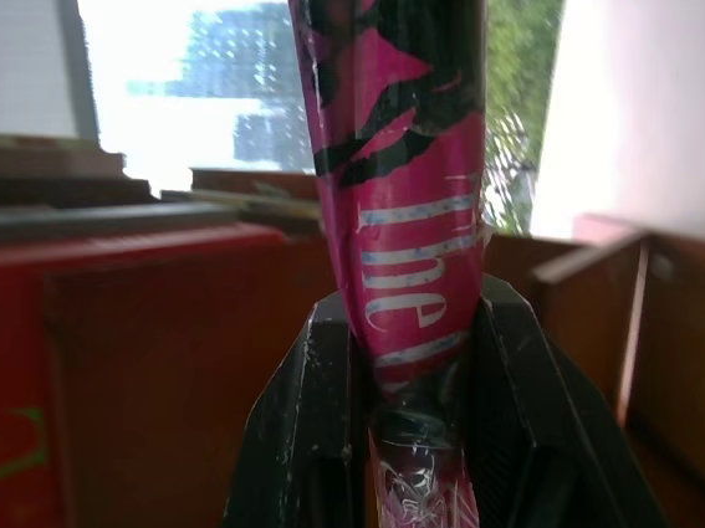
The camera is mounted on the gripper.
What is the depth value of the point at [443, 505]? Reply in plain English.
Along the camera's viewing axis, the point at [443, 505] is 8.2 cm out.

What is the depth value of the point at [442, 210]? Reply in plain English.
Along the camera's viewing axis, the point at [442, 210] is 6.3 cm out.

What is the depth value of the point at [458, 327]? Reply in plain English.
Along the camera's viewing axis, the point at [458, 327] is 7.0 cm out.

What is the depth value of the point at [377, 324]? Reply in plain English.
Along the camera's viewing axis, the point at [377, 324] is 6.9 cm out.

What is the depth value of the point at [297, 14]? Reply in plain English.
Along the camera's viewing axis, the point at [297, 14] is 6.1 cm out.

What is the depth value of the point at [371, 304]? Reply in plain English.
Along the camera's viewing axis, the point at [371, 304] is 6.8 cm out.

